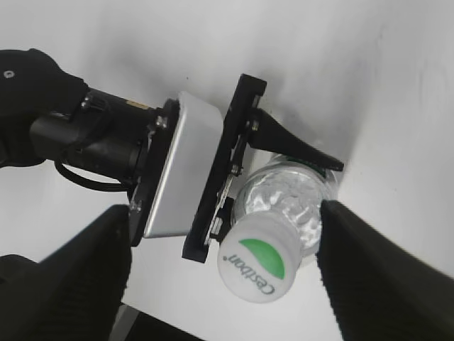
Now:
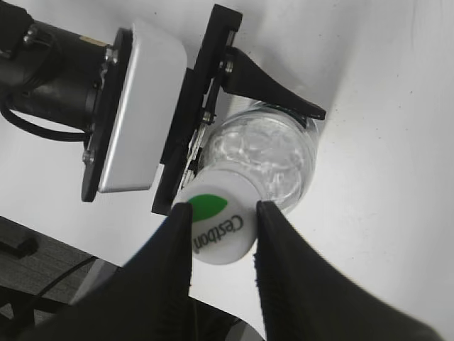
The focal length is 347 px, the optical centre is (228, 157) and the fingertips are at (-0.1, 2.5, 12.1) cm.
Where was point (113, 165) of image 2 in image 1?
[157, 214]
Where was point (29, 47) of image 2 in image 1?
[85, 112]
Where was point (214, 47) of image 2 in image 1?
[242, 110]
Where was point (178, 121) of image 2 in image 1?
[210, 173]
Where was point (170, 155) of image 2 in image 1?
[201, 204]
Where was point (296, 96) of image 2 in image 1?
[316, 151]
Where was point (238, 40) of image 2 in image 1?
[261, 102]
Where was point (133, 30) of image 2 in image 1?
[179, 100]
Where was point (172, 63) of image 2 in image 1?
[212, 128]
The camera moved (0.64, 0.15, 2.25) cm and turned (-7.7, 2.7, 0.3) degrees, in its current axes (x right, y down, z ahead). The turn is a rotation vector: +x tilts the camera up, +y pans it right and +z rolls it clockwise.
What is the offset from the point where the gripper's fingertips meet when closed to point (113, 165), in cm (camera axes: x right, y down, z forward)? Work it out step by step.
In image 1: (157, 214)
Lens distortion: small
Without the rotation = (157, 214) rotated by (7.7, -2.7, -0.3) degrees = (141, 168)
Disparity in x = 141 − 113 = 28 px
Pixels from centre = 141 − 228 = -87 px
Depth = (focal length × move right − pixels from centre × move ahead) / disparity = (347 × 0.64 − (-87) × 2.25) / 28 = (222.08 − (-195.75)) / 28 = 417.83 / 28 = 14.9 cm
Right of the camera = (x − centre x) × depth / focal length = (113 − 228) × 14.9 / 347 = -4.9 cm
Down from the camera = (y − centre y) × depth / focal length = (165 − 157) × 14.9 / 347 = 0.3 cm
From the fingertips = (right, down, depth) − fingertips = (-4.9, 0.3, 14.9) − (-0.1, 2.5, 12.1) = (-4.8, -2.2, 2.8) cm
Would closing now pinch that exact spot? no
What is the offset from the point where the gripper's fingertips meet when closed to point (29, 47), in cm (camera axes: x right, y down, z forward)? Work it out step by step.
In image 1: (85, 112)
Lens distortion: small
Without the rotation = (85, 112) rotated by (7.7, -2.7, -0.3) degrees = (61, 63)
Disparity in x = 61 − 29 = 32 px
Pixels from centre = 61 − 228 = -167 px
Depth = (focal length × move right − pixels from centre × move ahead) / disparity = (347 × 0.64 − (-167) × 2.25) / 32 = (222.08 − (-375.75)) / 32 = 597.83 / 32 = 18.7 cm
Right of the camera ≈ -10.6 cm
Down from the camera ≈ -5.8 cm
From the fingertips = (right, down, depth) − fingertips = (-10.6, -5.8, 18.7) − (-0.1, 2.5, 12.1) = (-10.5, -8.3, 6.6) cm
Would closing now pinch that exact spot? no
